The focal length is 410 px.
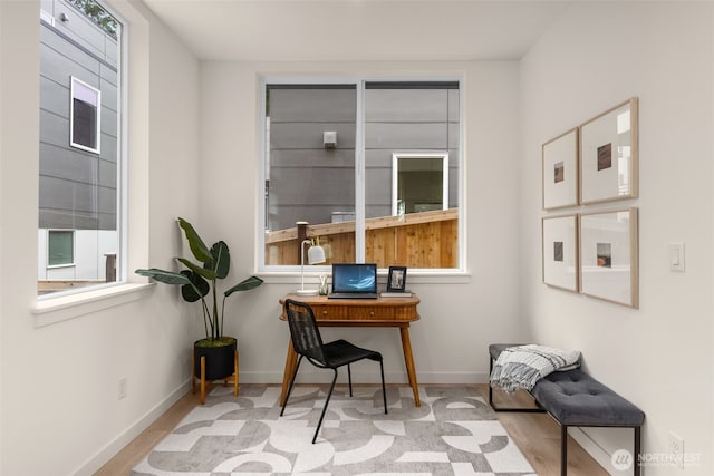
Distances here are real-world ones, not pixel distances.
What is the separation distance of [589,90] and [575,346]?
4.93ft

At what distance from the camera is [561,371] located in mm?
2299

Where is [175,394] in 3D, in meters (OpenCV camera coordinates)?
(-1.33, 1.14, 2.96)

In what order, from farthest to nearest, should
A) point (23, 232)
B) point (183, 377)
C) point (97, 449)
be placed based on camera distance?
point (183, 377) > point (97, 449) > point (23, 232)

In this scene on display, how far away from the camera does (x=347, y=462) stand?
217 cm

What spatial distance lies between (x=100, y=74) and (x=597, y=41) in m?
2.84

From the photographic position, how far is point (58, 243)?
2.01m

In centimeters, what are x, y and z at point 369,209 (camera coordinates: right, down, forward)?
(11, -25, 354)

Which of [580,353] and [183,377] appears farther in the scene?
[183,377]

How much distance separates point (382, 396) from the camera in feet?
10.1

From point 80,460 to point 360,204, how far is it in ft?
8.16

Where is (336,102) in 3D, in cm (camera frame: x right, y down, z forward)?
(-18, -120, 356)

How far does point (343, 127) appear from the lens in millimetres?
3559

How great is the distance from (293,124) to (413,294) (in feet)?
5.90

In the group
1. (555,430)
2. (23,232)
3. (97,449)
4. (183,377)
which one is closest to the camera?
(23,232)

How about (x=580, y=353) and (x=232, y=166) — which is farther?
(x=232, y=166)

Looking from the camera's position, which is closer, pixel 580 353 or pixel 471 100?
pixel 580 353

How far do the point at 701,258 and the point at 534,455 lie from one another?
1375 mm

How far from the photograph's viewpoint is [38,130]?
1760mm

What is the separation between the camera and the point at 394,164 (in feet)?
11.6

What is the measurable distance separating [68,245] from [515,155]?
3.16 metres

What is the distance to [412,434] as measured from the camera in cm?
248

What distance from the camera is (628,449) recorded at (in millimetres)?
1964
